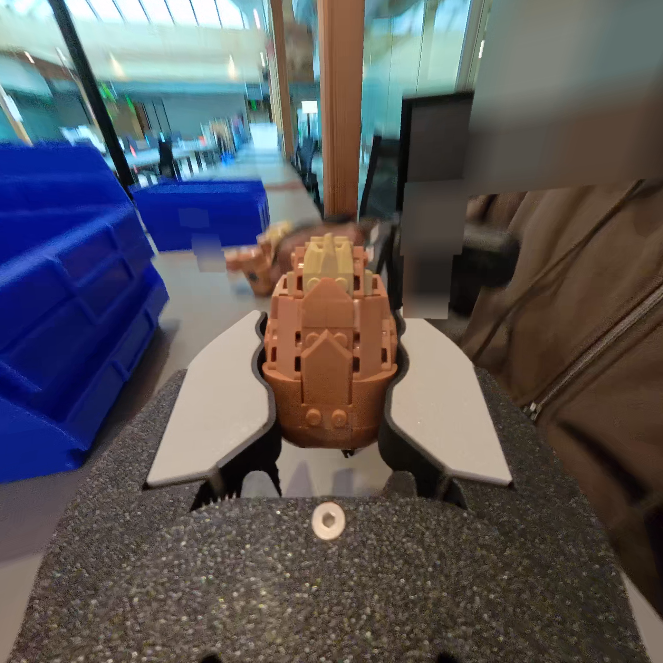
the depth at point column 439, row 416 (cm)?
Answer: 7.4
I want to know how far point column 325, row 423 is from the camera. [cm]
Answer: 9.0
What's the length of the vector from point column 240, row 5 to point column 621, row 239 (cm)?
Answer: 718.6
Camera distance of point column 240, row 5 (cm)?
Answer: 464.2
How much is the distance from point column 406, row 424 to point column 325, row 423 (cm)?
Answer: 2.9
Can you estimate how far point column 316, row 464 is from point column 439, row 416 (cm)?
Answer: 14.2
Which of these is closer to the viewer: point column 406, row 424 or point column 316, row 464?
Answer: point column 406, row 424
